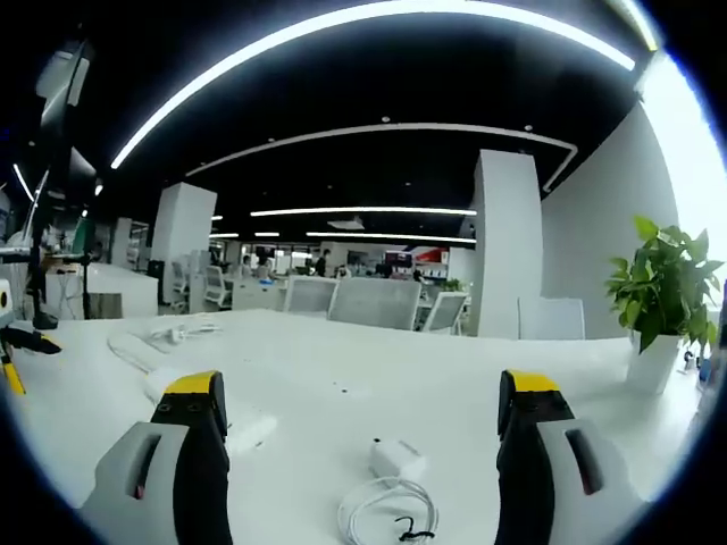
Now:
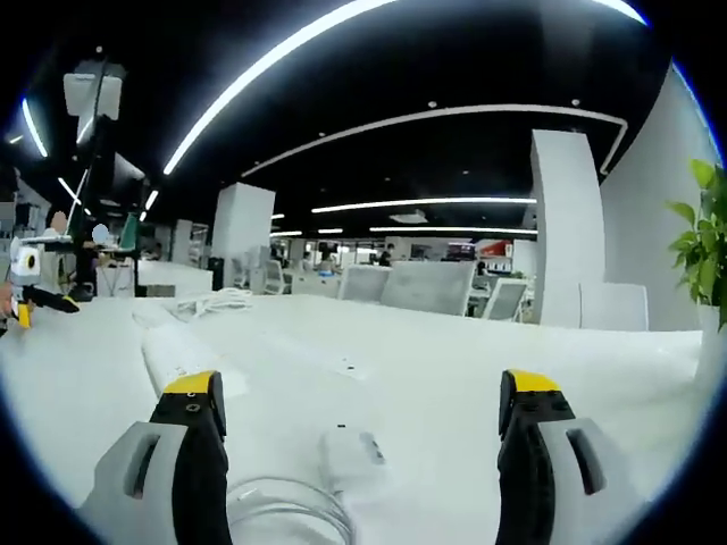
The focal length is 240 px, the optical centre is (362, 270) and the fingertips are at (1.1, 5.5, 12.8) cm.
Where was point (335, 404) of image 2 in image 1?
[351, 422]
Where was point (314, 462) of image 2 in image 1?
[364, 466]
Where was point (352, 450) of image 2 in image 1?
[400, 451]
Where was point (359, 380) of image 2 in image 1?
[358, 399]
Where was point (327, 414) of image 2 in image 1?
[351, 430]
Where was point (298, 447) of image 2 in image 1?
[344, 460]
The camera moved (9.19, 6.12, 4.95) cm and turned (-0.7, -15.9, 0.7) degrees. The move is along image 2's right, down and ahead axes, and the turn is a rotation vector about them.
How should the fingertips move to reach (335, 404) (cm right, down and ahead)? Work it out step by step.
In image 1: (351, 422)
Lens distortion: large, but it mostly cancels out here
Without the rotation = (351, 422) rotated by (0.7, 15.9, -0.7) degrees = (420, 422)
Parallax in x = 420 - 335 = 85 px
Pixels from centre = 420 - 362 = 58 px
Depth = (focal length * move right - pixels from centre * move ahead) / parallax = (240 * 9.19 - 58 * 4.95) / 85 = (2205.6 - 287.1) / 85 = 1918.5 / 85 = 22.6 cm
Right of the camera ≈ -2.9 cm
Down from the camera ≈ 14.3 cm
From the fingertips = (right, down, depth) - fingertips = (-2.9, 14.3, 22.6) - (1.1, 5.5, 12.8) = (-4.0, 8.8, 9.8) cm
Between the fingers? no
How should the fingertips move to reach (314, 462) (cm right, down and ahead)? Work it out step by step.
In image 1: (364, 466)
Lens distortion: too large to triangulate
Depth ≈ 13.4 cm
Right of the camera ≈ -3.6 cm
Down from the camera ≈ 14.4 cm
From the fingertips = (right, down, depth) - fingertips = (-3.6, 14.4, 13.4) - (1.1, 5.5, 12.8) = (-4.7, 8.9, 0.6) cm
Between the fingers? no
